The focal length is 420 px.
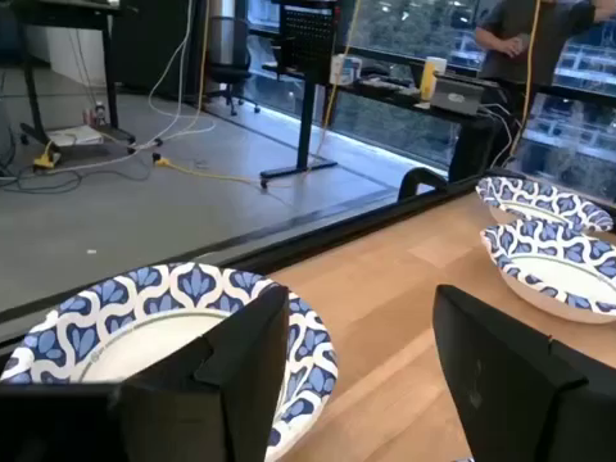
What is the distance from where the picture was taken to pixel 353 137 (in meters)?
3.90

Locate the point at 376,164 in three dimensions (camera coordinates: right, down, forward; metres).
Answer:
(0.592, -0.569, 3.569)

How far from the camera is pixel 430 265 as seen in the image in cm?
46.7

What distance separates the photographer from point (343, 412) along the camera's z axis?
0.907 ft

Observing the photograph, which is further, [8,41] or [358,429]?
[8,41]

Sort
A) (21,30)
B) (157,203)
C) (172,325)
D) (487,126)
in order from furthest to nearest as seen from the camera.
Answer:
(21,30), (157,203), (487,126), (172,325)

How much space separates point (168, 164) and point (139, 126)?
35.58 inches

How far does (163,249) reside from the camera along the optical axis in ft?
6.53

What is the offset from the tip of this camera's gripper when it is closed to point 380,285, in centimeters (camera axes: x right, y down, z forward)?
(5.9, 3.5, 31.1)

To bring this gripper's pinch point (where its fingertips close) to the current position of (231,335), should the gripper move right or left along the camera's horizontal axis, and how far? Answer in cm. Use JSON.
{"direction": "left", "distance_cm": 2.9}

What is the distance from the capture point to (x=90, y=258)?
73.12 inches

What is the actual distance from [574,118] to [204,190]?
2.54 m

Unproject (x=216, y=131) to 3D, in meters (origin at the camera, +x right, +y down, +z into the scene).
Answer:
(-0.835, -0.907, 3.836)

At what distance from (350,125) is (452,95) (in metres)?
2.01

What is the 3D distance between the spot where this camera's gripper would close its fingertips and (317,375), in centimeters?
15.2

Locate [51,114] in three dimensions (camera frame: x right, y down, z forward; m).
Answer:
(-1.973, -0.895, 3.272)

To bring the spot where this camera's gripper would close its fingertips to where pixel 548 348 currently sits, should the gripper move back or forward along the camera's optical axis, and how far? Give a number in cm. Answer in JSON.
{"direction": "back", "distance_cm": 4.0}

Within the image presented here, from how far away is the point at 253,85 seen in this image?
464.6 cm

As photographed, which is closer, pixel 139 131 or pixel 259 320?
pixel 259 320

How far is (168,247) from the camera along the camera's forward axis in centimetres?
200.8

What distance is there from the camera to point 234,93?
4.59 meters

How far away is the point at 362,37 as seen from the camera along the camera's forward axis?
360.8cm

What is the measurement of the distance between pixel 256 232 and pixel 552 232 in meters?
1.84

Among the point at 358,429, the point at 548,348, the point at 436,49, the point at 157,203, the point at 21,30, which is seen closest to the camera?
the point at 548,348

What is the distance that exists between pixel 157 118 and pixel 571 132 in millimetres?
3438

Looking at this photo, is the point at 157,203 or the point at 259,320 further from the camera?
the point at 157,203

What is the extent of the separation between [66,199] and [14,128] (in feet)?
3.62
